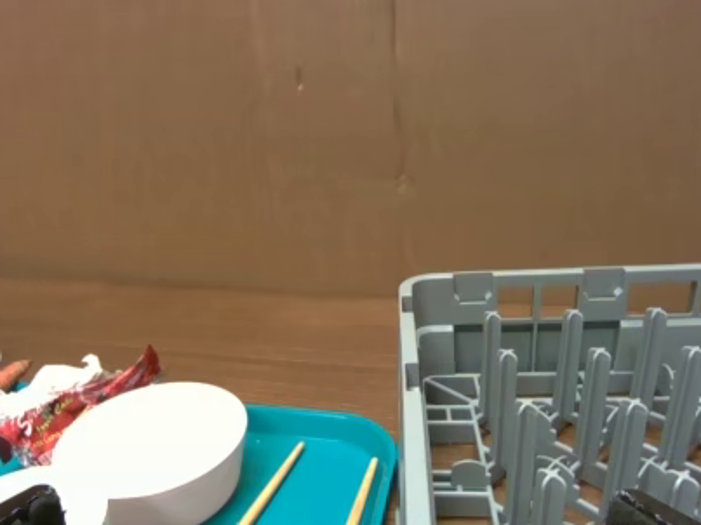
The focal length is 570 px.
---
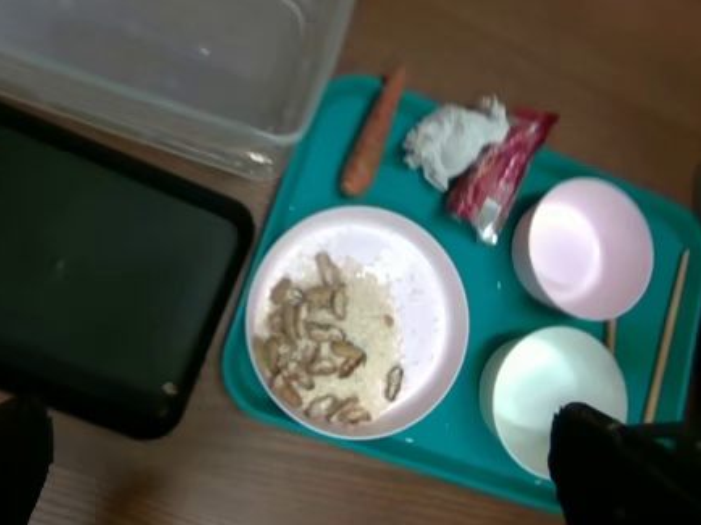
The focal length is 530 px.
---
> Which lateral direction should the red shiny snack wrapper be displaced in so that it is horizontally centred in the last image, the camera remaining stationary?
Left
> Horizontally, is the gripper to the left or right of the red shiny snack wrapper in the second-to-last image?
Right
